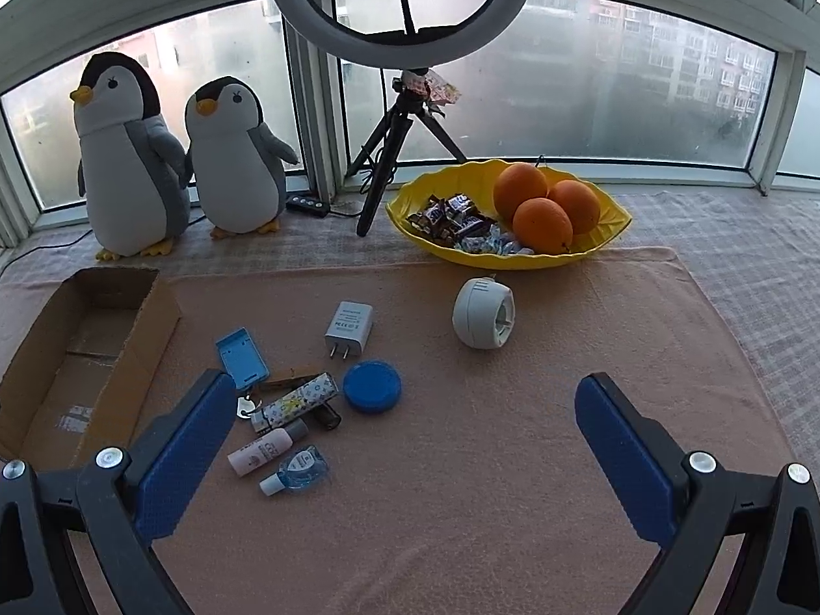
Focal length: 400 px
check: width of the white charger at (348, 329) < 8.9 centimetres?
Yes.

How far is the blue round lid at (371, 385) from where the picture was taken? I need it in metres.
I'd say 0.330 metres.

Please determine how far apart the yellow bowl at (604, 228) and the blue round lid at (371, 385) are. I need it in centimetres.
My estimate is 35.1 centimetres.

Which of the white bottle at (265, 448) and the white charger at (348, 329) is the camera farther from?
I think the white charger.

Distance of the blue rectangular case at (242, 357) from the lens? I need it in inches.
It's 14.0 inches away.

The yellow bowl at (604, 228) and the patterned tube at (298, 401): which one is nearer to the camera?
The patterned tube is closest.

